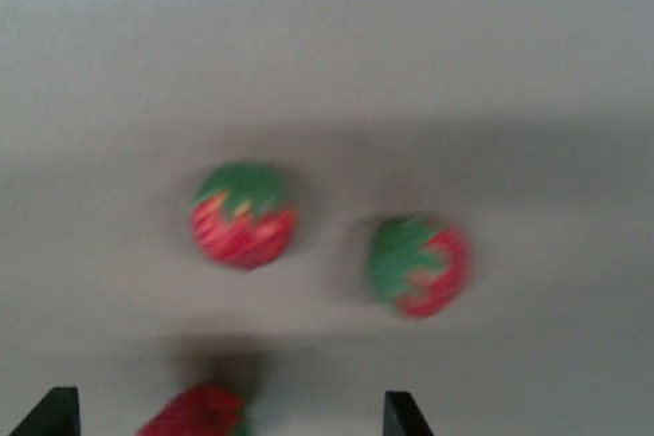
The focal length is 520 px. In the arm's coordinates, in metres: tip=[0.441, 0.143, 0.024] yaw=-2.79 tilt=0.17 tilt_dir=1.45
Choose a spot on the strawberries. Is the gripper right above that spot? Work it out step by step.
Strawberries: pixel (243, 215)
Where the gripper would land: (246, 355)
Error right in the picture ≈ 0.004 m
Error up in the picture ≈ 0.061 m
Picture right, in the arm's axes = (cos(yaw), sin(yaw)) = (cos(-2.79), sin(-2.79)) = (-0.939, -0.344)
Picture up, in the arm's axes = (-sin(yaw), cos(yaw)) = (0.344, -0.939)
Move = error right * picture right + error up * picture up = 0.004 * (-0.939, -0.344) + 0.061 * (0.344, -0.939) = (0.017, -0.059) m
Goal = tip + move = (0.441, 0.143) + (0.017, -0.059) = (0.458, 0.084) m
Length of the move = sqrt(0.017^2 + (-0.059)^2) = 0.061 m
Lined up (within 0.02 m)? 0.061 >= 0.02, so no
